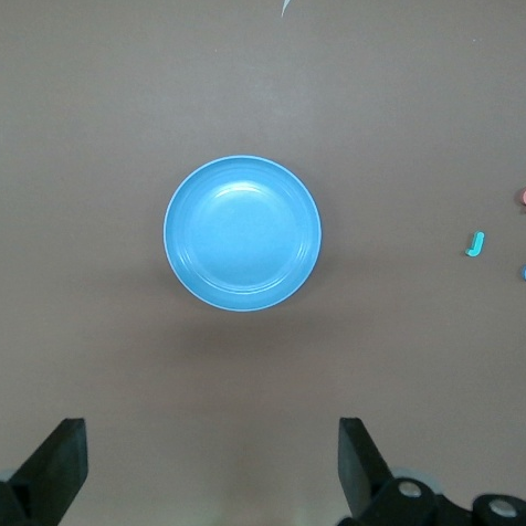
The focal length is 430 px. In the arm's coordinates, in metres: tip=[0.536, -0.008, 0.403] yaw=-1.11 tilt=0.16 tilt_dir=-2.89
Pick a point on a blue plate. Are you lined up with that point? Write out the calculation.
Blue plate: at (241, 222)
Going straight down, the gripper lands at: (243, 239)
Gap right in the image ~ -0.002 m
Gap up in the image ~ 0.022 m
Image right, in the arm's axes = (cos(yaw), sin(yaw)) = (cos(-1.11), sin(-1.11)) = (0.445, -0.896)
Image up, in the arm's axes = (-sin(yaw), cos(yaw)) = (0.896, 0.445)
Move = gap right * image right + gap up * image up = -0.002 * (0.445, -0.896) + 0.022 * (0.896, 0.445) = (0.019, 0.012) m
New position = tip + move = (0.536, -0.008) + (0.019, 0.012) = (0.555, 0.004) m
Distance to move = sqrt(0.019**2 + 0.012**2) = 0.022 m
Lined up (within 0.02 m)? 0.022 >= 0.02, so no
